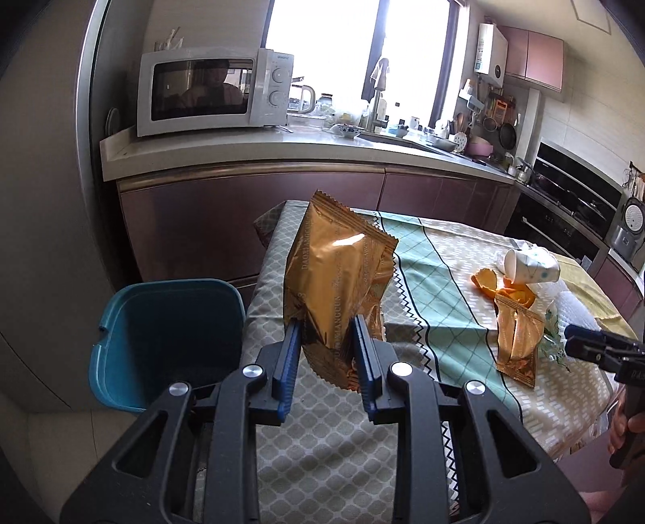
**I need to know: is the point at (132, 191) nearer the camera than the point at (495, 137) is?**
Yes

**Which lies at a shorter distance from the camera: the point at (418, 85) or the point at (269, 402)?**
point at (269, 402)

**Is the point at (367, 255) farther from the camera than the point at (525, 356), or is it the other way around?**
point at (525, 356)

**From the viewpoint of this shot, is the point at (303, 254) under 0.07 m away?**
No

